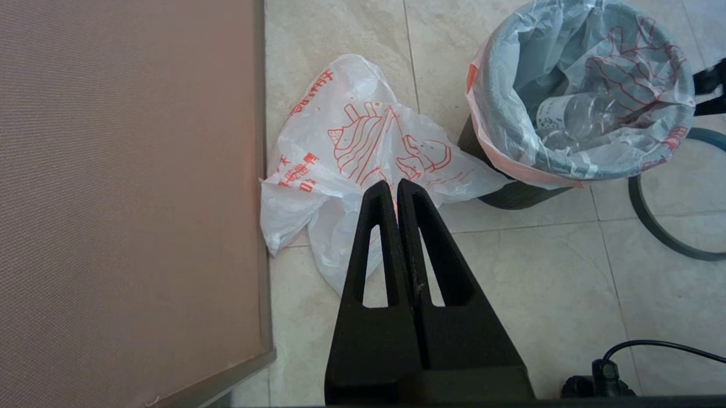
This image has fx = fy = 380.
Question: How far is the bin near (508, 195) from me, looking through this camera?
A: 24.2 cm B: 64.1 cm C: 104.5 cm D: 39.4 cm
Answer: B: 64.1 cm

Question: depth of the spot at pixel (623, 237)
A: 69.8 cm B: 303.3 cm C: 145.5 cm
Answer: A: 69.8 cm

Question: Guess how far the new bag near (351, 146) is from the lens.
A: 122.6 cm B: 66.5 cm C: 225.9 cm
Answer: B: 66.5 cm

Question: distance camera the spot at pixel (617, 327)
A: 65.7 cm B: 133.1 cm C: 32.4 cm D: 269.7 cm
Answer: A: 65.7 cm

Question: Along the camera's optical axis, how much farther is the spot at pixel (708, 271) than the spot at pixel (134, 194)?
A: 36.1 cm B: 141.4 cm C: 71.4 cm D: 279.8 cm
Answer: A: 36.1 cm

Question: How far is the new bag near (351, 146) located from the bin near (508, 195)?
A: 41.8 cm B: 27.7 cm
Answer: B: 27.7 cm

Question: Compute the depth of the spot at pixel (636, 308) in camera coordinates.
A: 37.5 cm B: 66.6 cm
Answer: B: 66.6 cm

